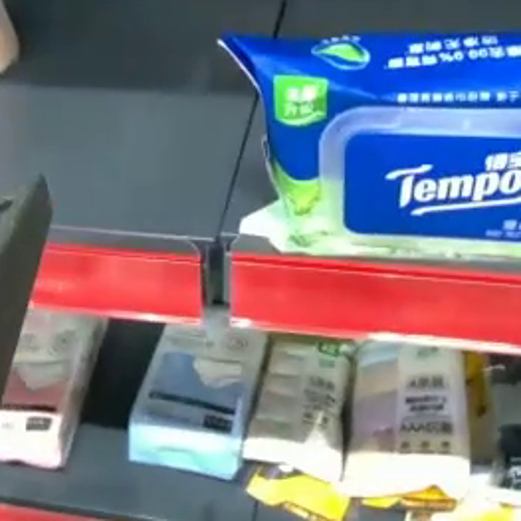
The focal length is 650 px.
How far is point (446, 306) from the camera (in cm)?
32.9
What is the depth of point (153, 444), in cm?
66.2
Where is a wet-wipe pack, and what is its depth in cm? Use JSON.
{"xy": [430, 127], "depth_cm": 27.1}
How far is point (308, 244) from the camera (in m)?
0.322
